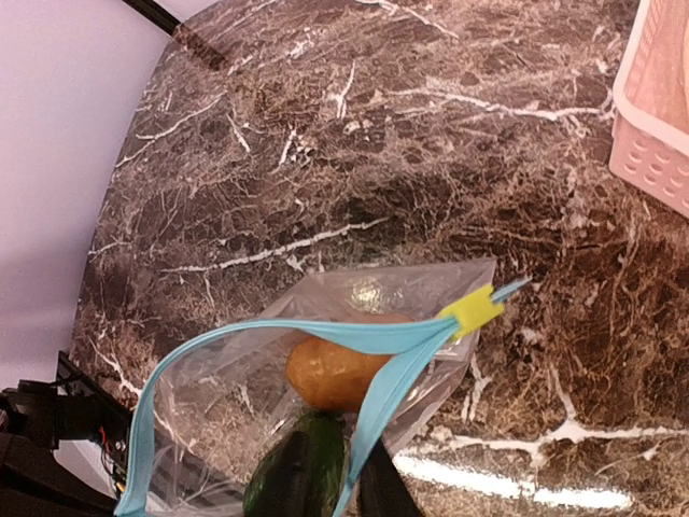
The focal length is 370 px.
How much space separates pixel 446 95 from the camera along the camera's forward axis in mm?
274

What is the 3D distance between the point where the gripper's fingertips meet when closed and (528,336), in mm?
162

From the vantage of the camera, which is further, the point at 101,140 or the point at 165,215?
the point at 101,140

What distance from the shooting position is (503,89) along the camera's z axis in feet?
0.819

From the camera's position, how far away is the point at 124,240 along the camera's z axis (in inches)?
18.72

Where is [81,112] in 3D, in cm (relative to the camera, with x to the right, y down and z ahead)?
(-47.4, -27.4, 54.1)

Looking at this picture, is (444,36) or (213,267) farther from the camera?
(213,267)

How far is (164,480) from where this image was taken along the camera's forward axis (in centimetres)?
32.3

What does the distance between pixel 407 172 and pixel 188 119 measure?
0.351 metres

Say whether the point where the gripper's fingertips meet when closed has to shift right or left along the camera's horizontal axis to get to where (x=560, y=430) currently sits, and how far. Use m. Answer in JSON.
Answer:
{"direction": "right", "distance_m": 0.136}

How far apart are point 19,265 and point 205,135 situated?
15.82 inches

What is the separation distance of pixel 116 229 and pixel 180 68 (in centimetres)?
29.7

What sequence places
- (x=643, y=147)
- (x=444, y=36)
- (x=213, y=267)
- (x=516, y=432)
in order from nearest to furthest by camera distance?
(x=643, y=147)
(x=516, y=432)
(x=444, y=36)
(x=213, y=267)

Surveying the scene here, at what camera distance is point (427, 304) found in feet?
0.773

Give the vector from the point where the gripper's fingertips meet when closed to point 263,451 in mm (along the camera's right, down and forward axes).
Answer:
(-60, 108, 181)

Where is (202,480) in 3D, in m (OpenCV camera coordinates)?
(-0.127, 0.214, 0.298)

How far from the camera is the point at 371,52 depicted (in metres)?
0.327

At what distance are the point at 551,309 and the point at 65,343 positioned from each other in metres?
0.720

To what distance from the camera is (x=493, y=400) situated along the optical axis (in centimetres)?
20.4

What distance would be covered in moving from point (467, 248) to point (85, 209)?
645 millimetres

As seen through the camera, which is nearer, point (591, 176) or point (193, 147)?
point (591, 176)

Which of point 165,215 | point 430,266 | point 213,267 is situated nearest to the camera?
point 430,266

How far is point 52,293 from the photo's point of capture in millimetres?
515

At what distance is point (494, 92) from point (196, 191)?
331 mm

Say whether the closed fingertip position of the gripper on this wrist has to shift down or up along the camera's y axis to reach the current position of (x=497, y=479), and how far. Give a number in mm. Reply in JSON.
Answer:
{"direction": "down", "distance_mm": 86}

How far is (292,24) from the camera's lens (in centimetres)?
41.1

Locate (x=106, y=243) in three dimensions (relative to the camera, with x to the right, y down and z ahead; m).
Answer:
(-0.363, -0.024, 0.509)
